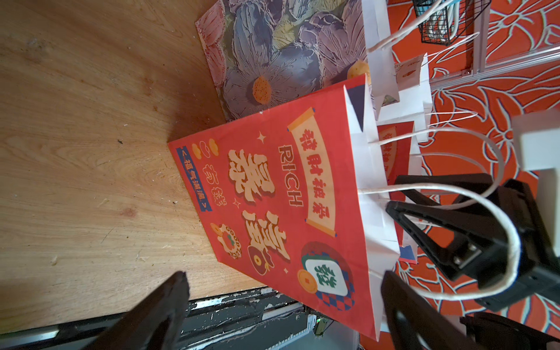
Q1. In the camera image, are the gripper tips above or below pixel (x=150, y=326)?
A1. above

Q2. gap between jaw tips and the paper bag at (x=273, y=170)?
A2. 110 mm

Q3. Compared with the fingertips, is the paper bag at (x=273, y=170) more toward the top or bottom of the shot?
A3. top

